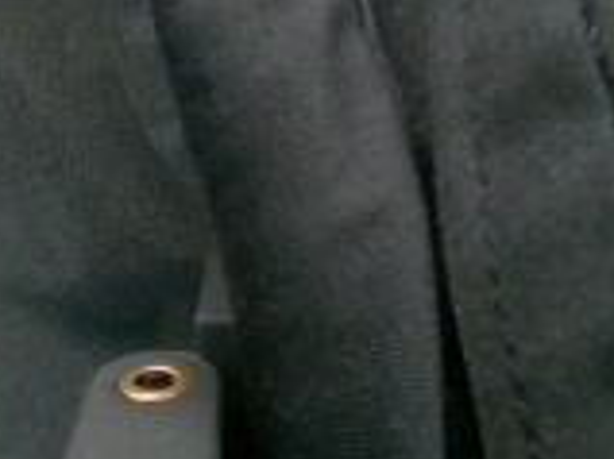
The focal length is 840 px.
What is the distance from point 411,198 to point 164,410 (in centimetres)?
2.9

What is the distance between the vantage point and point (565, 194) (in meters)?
0.063

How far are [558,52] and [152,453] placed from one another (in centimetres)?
4.5

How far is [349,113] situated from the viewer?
0.067m

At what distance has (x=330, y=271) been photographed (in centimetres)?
6.7

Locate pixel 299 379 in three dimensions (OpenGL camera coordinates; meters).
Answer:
(-0.001, -0.012, -0.069)

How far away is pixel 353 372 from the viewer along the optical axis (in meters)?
0.067

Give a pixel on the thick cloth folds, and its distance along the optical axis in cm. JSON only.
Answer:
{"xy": [442, 136], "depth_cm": 6.7}

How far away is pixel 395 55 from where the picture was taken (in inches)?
2.78

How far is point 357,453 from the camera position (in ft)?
0.223

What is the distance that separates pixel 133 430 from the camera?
7.2cm

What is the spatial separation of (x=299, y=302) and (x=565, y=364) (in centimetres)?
2.1

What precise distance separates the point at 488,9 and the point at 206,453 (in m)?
0.042

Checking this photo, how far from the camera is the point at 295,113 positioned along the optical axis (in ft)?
0.222

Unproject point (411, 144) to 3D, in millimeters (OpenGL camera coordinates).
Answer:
(9, 7, -69)
